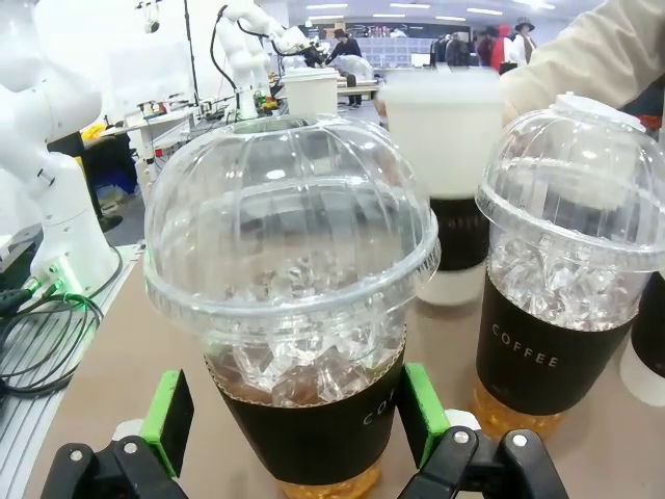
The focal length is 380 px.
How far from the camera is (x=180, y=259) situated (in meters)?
0.084

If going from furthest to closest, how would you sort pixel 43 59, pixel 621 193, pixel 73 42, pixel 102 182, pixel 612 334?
1. pixel 102 182
2. pixel 73 42
3. pixel 43 59
4. pixel 612 334
5. pixel 621 193

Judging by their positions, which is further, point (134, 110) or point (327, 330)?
point (134, 110)

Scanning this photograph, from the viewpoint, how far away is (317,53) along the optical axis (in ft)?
6.975

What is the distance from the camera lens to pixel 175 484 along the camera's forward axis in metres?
0.067

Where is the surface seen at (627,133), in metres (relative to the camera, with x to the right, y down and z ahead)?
(0.108, -0.046, 0.103)

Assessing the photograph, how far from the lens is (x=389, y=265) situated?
89 mm

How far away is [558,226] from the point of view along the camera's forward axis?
10.4 centimetres

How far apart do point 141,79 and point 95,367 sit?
2.078 meters

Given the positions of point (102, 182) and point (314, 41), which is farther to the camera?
point (102, 182)

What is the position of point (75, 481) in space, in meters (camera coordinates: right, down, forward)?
(-0.059, 0.051, 0.061)

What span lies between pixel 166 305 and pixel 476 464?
87 mm

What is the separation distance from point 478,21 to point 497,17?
0.335m

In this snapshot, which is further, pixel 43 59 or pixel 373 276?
pixel 43 59

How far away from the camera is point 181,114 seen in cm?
197.2

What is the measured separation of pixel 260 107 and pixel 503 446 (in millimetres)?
2398

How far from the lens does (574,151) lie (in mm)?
107

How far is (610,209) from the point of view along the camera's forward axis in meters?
0.100

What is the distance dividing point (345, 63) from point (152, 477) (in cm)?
252.4

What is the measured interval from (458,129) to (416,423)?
6.35 inches

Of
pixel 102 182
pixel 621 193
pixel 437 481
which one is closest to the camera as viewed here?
pixel 437 481

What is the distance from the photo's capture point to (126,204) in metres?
3.057

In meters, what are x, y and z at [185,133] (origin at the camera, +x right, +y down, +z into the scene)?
(-0.975, -0.823, 2.268)
